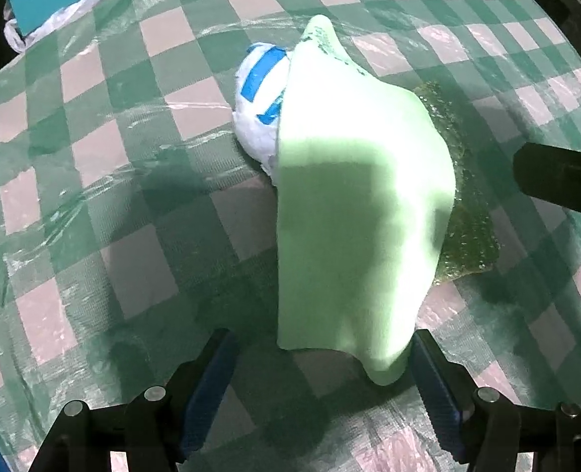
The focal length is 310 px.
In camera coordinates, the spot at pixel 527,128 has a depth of 17 centimeters.
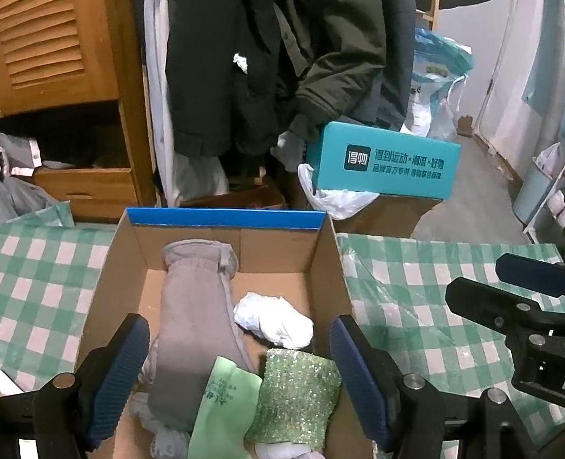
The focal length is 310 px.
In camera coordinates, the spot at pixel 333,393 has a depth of 26 centimeters.
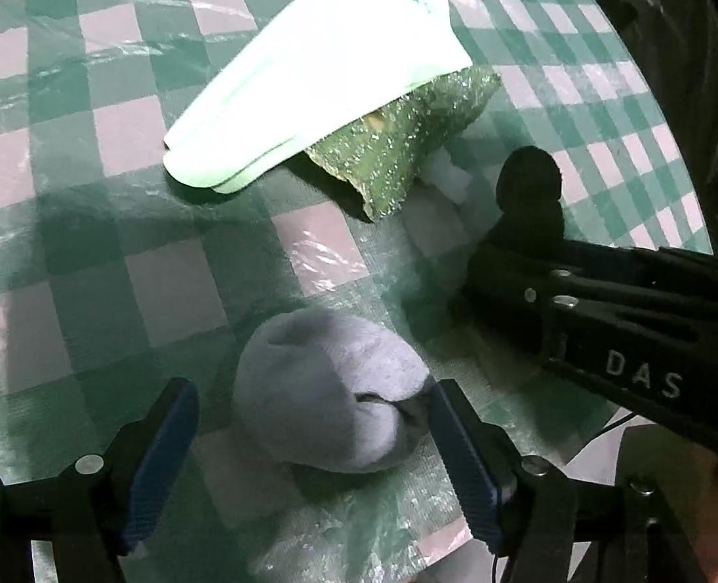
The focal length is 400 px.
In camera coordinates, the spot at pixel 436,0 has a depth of 16 centimeters.
